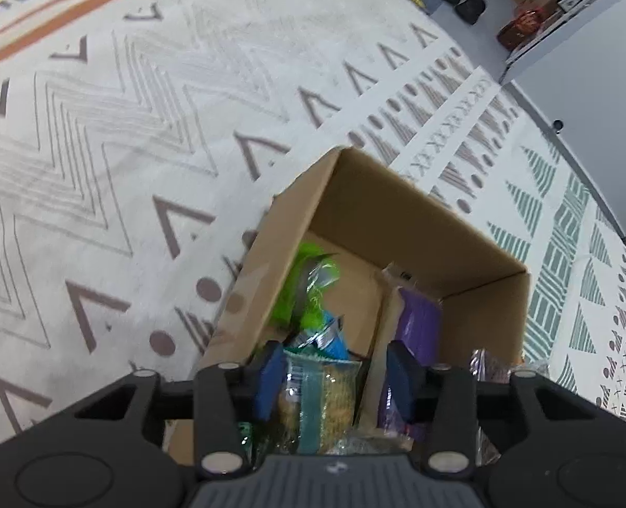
Tell me which of the surface at (618, 339) and the surface at (602, 38) is more distant from the lens. Answer in a sentence.
Answer:
The surface at (602, 38) is further.
What's the depth to the surface at (341, 200)? Tell me briefly.
Answer:
Somewhere near 23.3 centimeters.
Straight-line distance, the surface at (444, 11) to the surface at (341, 200)? Answer in a sentence.
Answer:
They're about 157.5 centimeters apart.
Between the surface at (618, 339) and the surface at (393, 87), what's the distance? Tell me briefly.
Answer:
About 47.6 centimeters, straight-line.
Estimate the true distance between the surface at (557, 425) and the surface at (602, 38). Tell me briefly.
Answer:
approx 147.0 centimeters
What distance is the surface at (444, 11) from the camera at? Tell me briefly.
Answer:
133.1 centimeters or so.
Is the surface at (557, 425) located more distant from the camera compared to the surface at (155, 103)?
Answer:
Nope.
